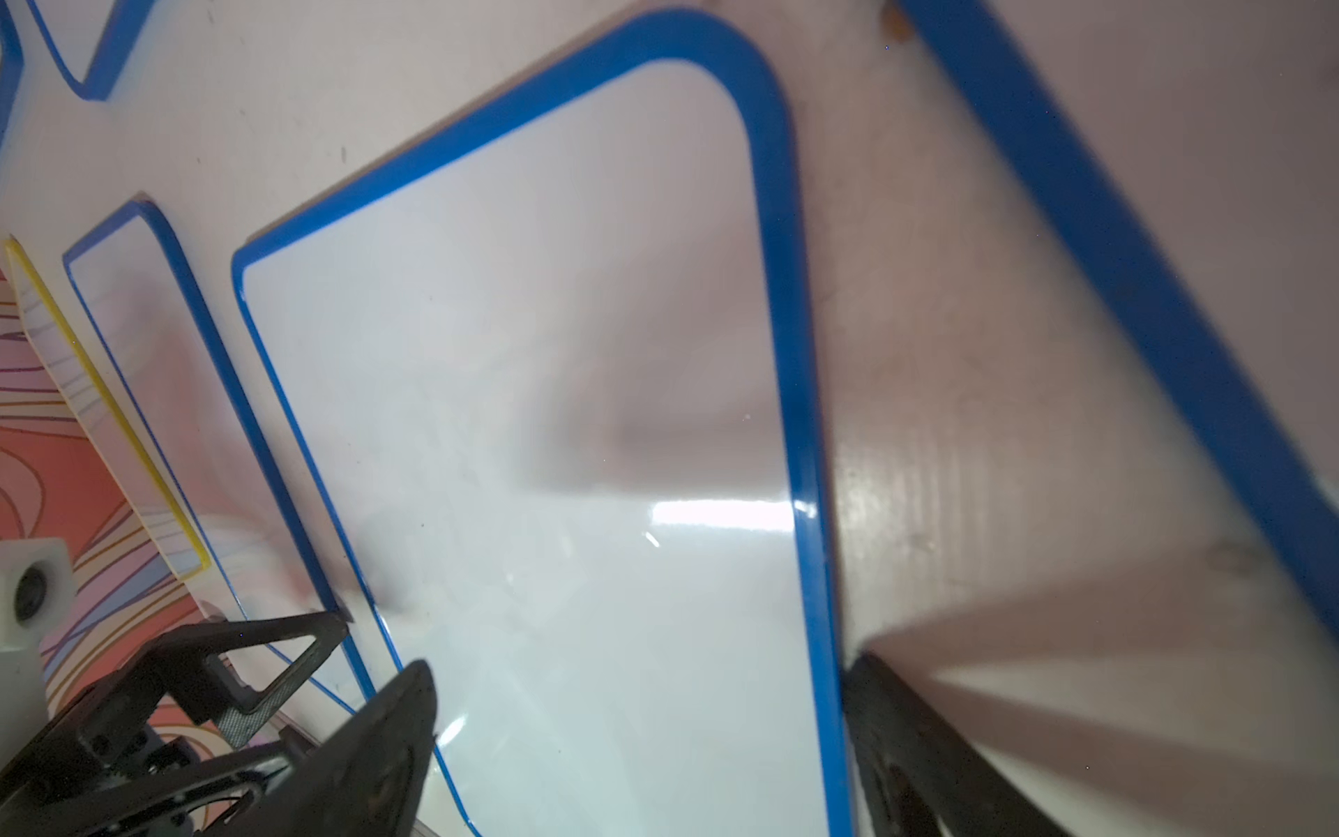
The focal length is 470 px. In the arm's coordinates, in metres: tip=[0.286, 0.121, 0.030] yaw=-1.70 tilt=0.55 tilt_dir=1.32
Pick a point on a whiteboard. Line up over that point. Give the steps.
Whiteboard: at (527, 318)
Spot straight below the gripper: (705, 602)
Gap right in the picture ~ -0.048 m
Gap up in the picture ~ 0.061 m
Picture right, in the arm's axes = (cos(yaw), sin(yaw)) = (cos(-1.70), sin(-1.70)) = (-0.129, -0.992)
Picture up, in the arm's axes = (-sin(yaw), cos(yaw)) = (0.992, -0.129)
Move = gap right * picture right + gap up * picture up = -0.048 * (-0.129, -0.992) + 0.061 * (0.992, -0.129) = (0.067, 0.040) m
New position = tip + move = (0.286, 0.121) + (0.067, 0.040) = (0.353, 0.161) m
Length of the move = sqrt(0.067**2 + 0.040**2) = 0.078 m
Lined up to begin with (within 0.02 m)? 0.078 >= 0.02, so no
